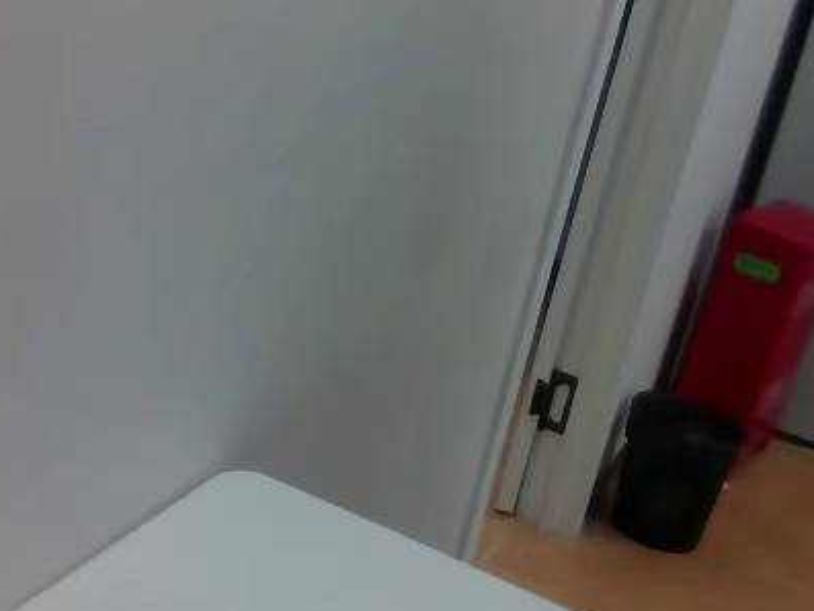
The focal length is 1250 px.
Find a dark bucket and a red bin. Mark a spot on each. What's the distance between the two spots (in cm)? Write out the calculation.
Dark bucket: at (675, 468), depth ≈ 235.4 cm
Red bin: at (761, 318), depth ≈ 267.0 cm
Offset across the image ≈ 38.7 cm
Depth offset = 267.0 - 235.4 = 31.6 cm
Straight-line distance = √(offset across the image² + depth offset²) = √(38.7² + 31.6²) = 50.0 cm
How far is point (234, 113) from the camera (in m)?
0.693
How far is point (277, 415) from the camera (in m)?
0.894
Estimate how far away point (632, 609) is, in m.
2.201
